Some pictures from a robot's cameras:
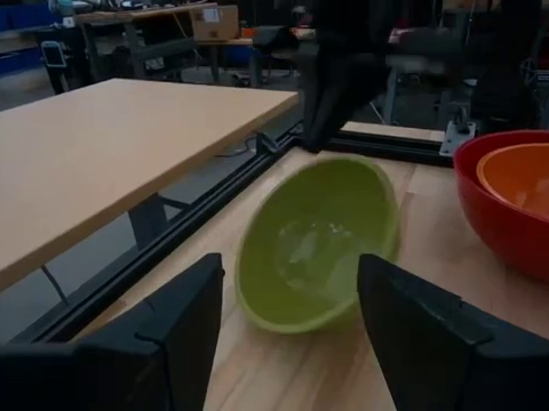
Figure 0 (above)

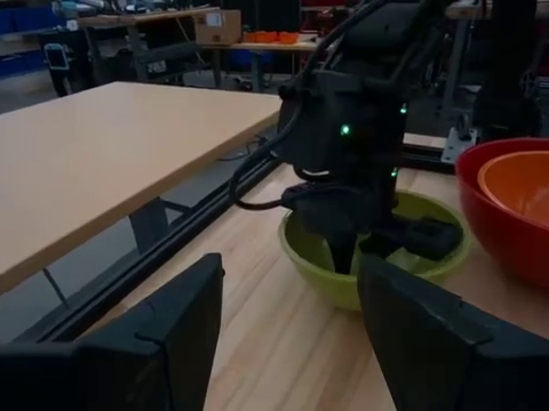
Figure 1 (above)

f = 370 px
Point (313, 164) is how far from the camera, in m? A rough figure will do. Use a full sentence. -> Point (313, 164) appears at a camera distance of 0.28 m.
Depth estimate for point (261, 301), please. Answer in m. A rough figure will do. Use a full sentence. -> From where the picture was taken, point (261, 301) is about 0.42 m away.
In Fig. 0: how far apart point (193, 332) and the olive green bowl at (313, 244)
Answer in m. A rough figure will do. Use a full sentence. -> Point (193, 332) and the olive green bowl at (313, 244) are 0.34 m apart.
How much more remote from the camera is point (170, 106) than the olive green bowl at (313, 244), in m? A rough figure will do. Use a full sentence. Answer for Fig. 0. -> With the olive green bowl at (313, 244) set to zero depth, point (170, 106) sits at 0.55 m.
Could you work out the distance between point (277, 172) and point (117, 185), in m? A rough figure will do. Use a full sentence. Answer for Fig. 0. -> The vector from point (277, 172) to point (117, 185) has a length of 0.28 m.
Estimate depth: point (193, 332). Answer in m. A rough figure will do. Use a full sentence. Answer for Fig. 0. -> Relative to the camera, point (193, 332) sits at a depth of 0.07 m.
